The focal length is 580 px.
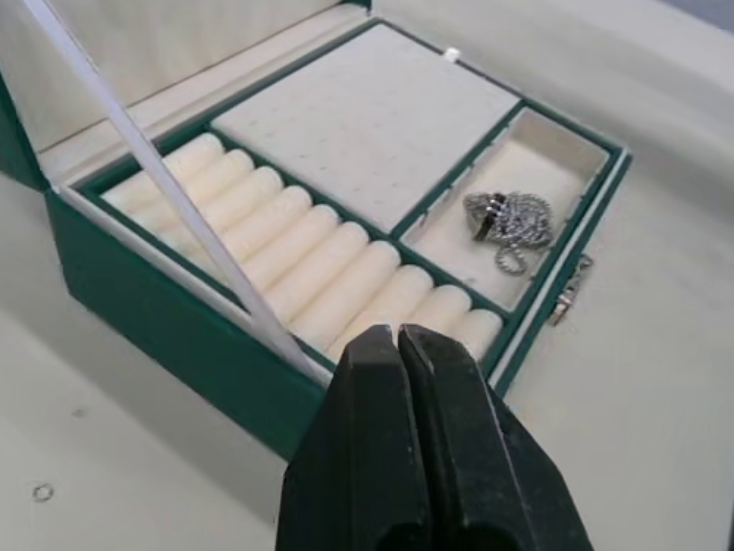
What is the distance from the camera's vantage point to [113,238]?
195mm

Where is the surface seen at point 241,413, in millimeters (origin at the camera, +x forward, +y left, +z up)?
(215, 48, -53)

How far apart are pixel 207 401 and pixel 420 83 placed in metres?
0.193

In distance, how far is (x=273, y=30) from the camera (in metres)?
0.309

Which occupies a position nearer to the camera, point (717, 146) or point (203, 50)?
point (203, 50)

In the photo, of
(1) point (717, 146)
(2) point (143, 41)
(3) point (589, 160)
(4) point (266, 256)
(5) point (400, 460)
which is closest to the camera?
(5) point (400, 460)

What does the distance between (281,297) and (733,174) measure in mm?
386

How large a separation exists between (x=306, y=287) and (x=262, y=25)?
0.171 metres

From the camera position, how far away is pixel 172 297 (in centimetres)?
19.3

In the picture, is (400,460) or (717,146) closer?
(400,460)

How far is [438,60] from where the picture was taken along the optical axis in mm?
321

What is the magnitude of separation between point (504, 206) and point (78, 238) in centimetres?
18.1

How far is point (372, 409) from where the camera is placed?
6.8 centimetres

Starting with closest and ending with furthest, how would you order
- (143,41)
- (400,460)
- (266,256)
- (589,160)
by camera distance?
(400,460) → (266,256) → (143,41) → (589,160)

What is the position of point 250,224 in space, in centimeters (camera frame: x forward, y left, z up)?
(21.6, 4.4, 1.9)

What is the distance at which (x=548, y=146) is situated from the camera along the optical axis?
31.7 centimetres

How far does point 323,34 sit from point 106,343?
19.8 cm

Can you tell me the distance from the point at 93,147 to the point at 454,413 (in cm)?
20.3

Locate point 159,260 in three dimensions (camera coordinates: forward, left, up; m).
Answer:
(0.189, 0.069, 0.005)

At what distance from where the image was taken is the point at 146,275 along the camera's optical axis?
0.194m

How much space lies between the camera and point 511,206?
10.59 inches

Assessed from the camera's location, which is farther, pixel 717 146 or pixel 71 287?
pixel 717 146

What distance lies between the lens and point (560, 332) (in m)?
0.293
